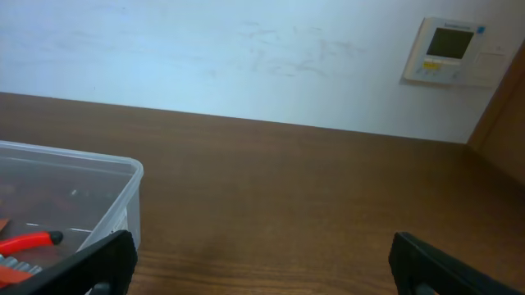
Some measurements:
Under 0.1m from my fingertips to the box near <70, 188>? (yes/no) no
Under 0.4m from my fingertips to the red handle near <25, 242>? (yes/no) yes
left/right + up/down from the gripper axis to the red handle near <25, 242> left: 0.232m, down: 0.122m
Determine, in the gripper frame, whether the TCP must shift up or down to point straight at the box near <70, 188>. down
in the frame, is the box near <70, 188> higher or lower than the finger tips higher
